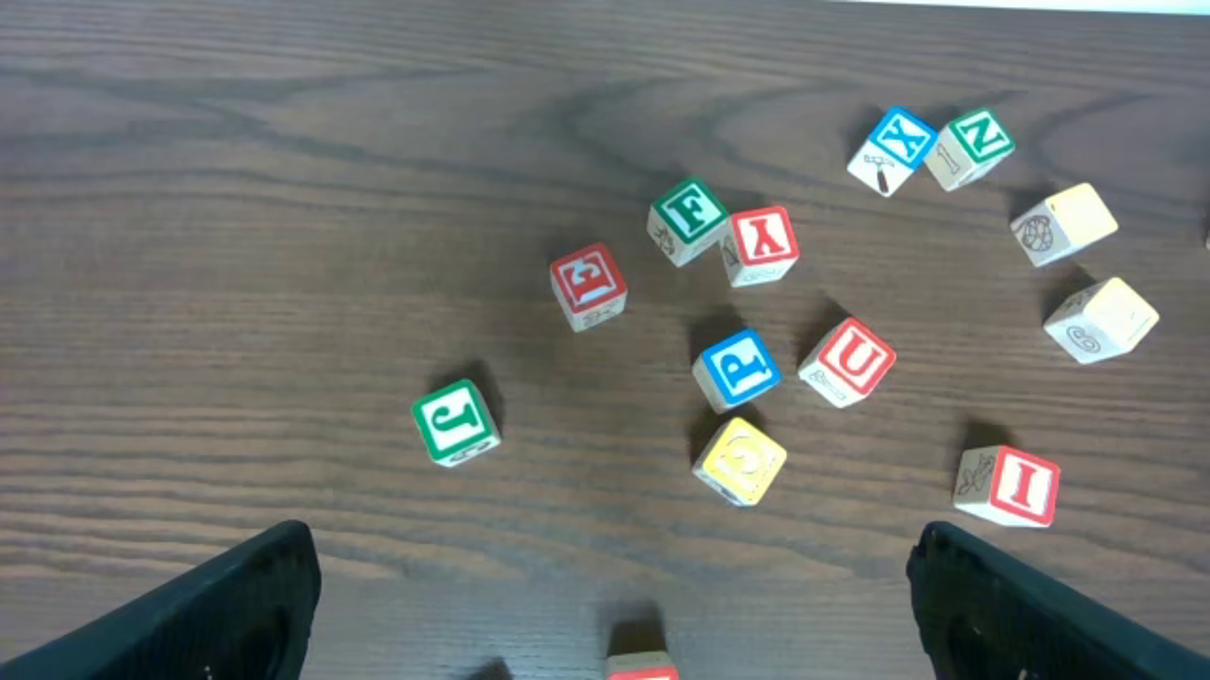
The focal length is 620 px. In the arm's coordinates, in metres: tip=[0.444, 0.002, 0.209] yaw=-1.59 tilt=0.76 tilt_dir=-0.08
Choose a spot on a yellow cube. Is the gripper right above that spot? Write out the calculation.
Yellow cube: pixel (742, 461)
Where the gripper would land: (581, 540)
Gap right in the image ≈ 0.072 m
Gap up in the image ≈ 0.035 m
Image right, in the arm's axes = (cos(yaw), sin(yaw)) = (cos(-1.59), sin(-1.59)) = (-0.019, -1.000)
Image up, in the arm's axes = (-sin(yaw), cos(yaw)) = (1.000, -0.019)
Move = gap right × image right + gap up × image up = 0.072 × (-0.019, -1.000) + 0.035 × (1.000, -0.019) = (0.034, -0.073) m
Goal = tip + move = (0.444, 0.002) + (0.034, -0.073) = (0.478, -0.071) m
Length of the move = √(0.034² + (-0.073)²) = 0.081 m
Lined up (within 0.02 m)? 0.081 ≥ 0.02, so no
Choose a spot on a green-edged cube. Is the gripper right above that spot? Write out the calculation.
Green-edged cube: pixel (450, 414)
Where the gripper would land: (581, 540)
Gap right in the image ≈ -0.062 m
Gap up in the image ≈ 0.056 m
Image right, in the arm's axes = (cos(yaw), sin(yaw)) = (cos(-1.59), sin(-1.59)) = (-0.019, -1.000)
Image up, in the arm's axes = (-sin(yaw), cos(yaw)) = (1.000, -0.019)
Move = gap right × image right + gap up × image up = -0.062 × (-0.019, -1.000) + 0.056 × (1.000, -0.019) = (0.057, 0.061) m
Goal = tip + move = (0.444, 0.002) + (0.057, 0.061) = (0.501, 0.063) m
Length of the move = √(0.057² + 0.061²) = 0.083 m
Lined up (within 0.02 m)? 0.083 ≥ 0.02, so no
